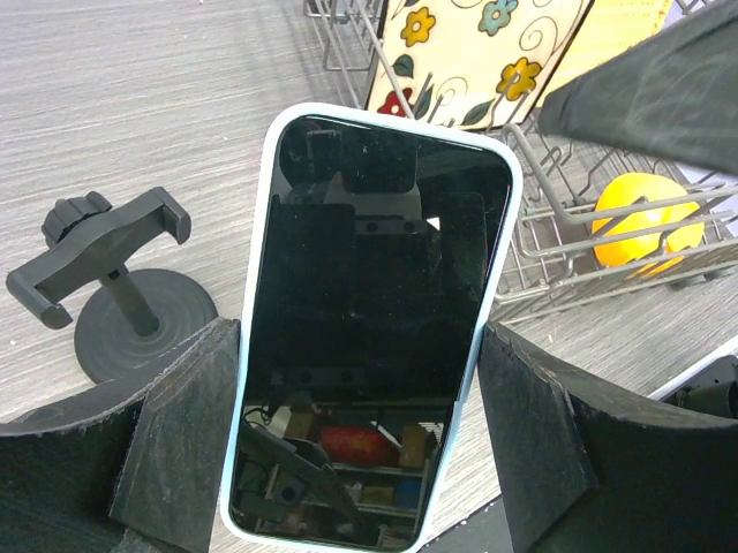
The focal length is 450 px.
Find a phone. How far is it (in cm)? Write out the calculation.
Pixel: (385, 216)
Endpoints: (242, 316), (478, 350)
Apparent size = √((478 - 242)² + (350 - 316)²) = 238 px
Real size ≈ 7.4 cm
Depth = focal length · real size / apparent size = 450 · 7.4 / 238 = 14.0 cm
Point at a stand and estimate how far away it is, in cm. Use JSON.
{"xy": [144, 311], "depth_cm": 33.2}
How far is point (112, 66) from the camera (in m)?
0.49
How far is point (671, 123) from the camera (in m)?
0.09
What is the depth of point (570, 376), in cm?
9.8
